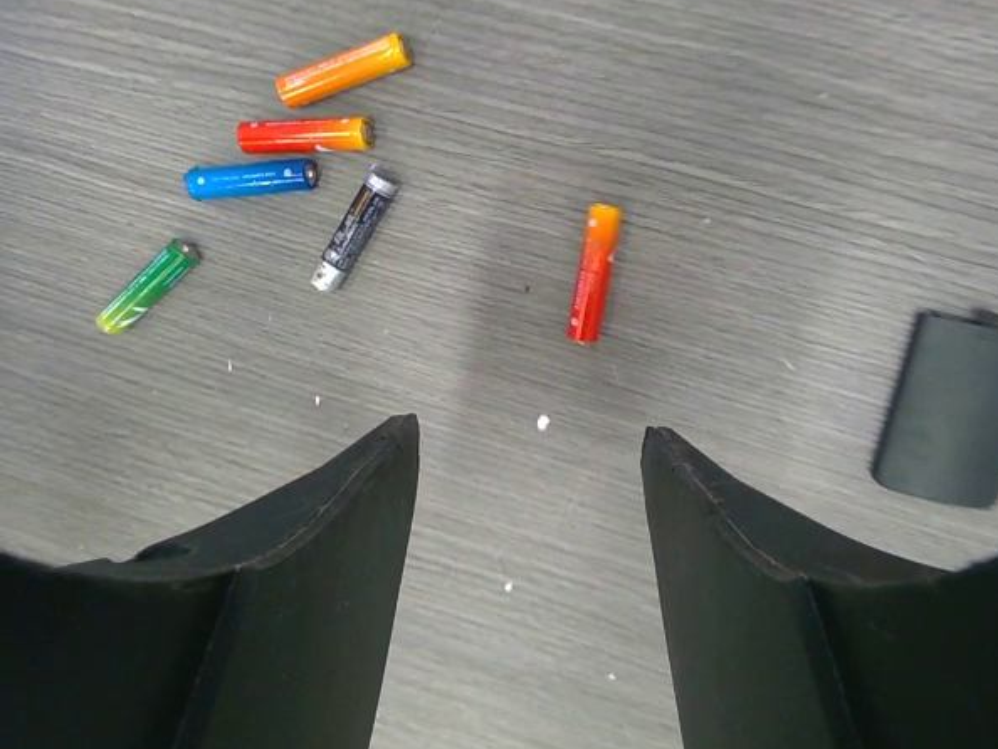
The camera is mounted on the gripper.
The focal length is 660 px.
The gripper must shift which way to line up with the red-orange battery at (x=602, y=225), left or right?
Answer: Right.
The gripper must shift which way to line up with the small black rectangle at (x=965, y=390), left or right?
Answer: Right.
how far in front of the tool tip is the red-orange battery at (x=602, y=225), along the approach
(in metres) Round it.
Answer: 0.08 m.
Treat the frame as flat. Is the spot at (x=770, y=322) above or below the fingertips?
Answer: Above.
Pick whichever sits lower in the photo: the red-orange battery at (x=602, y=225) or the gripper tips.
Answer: The gripper tips.
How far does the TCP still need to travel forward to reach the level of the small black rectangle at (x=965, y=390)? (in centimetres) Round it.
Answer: 4 cm.
